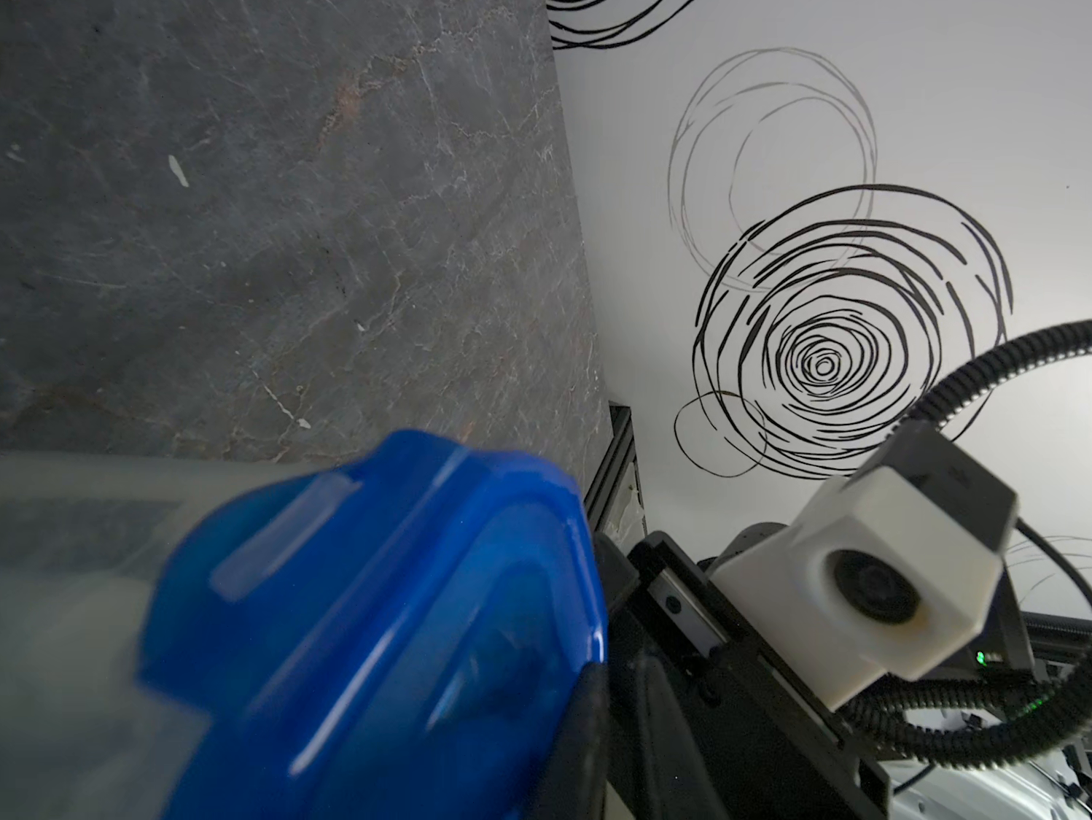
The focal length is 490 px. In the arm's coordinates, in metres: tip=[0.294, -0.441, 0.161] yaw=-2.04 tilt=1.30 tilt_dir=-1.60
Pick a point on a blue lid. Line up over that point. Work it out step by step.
Blue lid: pixel (377, 631)
Spot straight below the gripper: (108, 572)
Gap right in the picture: about -0.039 m (measured parallel to the ground, though from here the point appears right of the landing spot)
Gap up in the picture: about 0.023 m (measured parallel to the ground, though from here the point appears below the landing spot)
Picture right, in the arm's axes = (cos(yaw), sin(yaw)) = (cos(-2.04), sin(-2.04)) = (-0.452, -0.892)
Picture up, in the arm's axes = (-sin(yaw), cos(yaw)) = (0.892, -0.452)
Move = gap right * picture right + gap up * picture up = -0.039 * (-0.452, -0.892) + 0.023 * (0.892, -0.452) = (0.038, 0.024) m
New position = tip + move = (0.294, -0.441) + (0.038, 0.024) = (0.332, -0.417) m
Distance to move = sqrt(0.038^2 + 0.024^2) = 0.045 m
Lined up before the move (within 0.02 m)? 0.045 >= 0.02, so no
